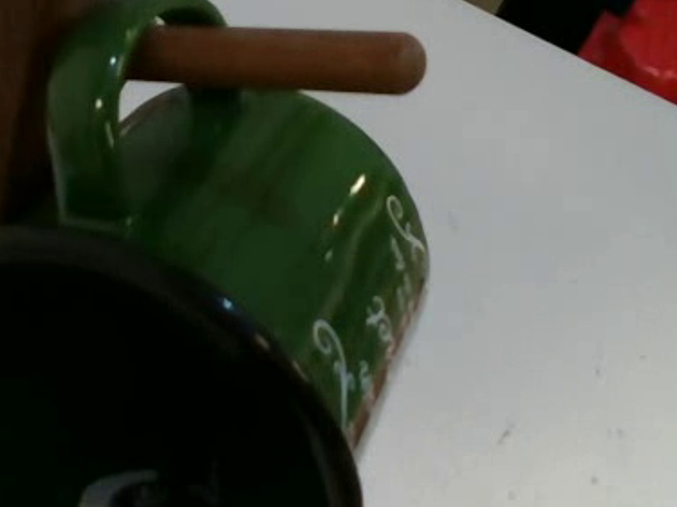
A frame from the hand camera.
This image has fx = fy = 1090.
1. Of the spot at pixel column 47, row 157 and the spot at pixel column 529, row 287, which one is farther from the camera?
the spot at pixel column 529, row 287
2. What's the range from the camera to the spot at pixel column 26, row 42? In cm, please.
around 17.2 centimetres
3. Which is nearest the camera out of the spot at pixel column 629, row 11 and the spot at pixel column 520, row 121?
the spot at pixel column 520, row 121
